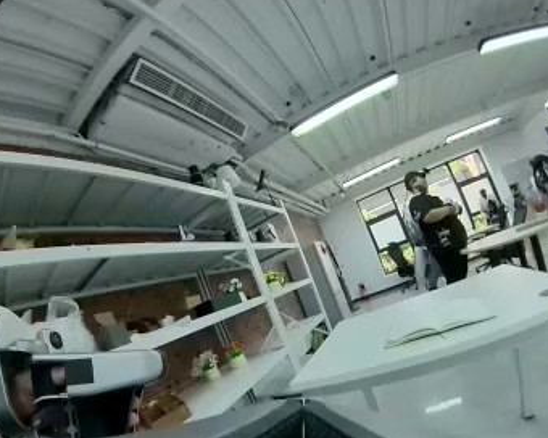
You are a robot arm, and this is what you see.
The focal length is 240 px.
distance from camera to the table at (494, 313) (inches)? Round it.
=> approx. 16 in
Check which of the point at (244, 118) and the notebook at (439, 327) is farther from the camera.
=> the point at (244, 118)
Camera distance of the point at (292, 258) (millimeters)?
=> approx. 3575 mm
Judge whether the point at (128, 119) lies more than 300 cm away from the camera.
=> no
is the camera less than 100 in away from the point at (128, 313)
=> yes
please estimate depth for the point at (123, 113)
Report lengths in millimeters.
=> approx. 1693 mm
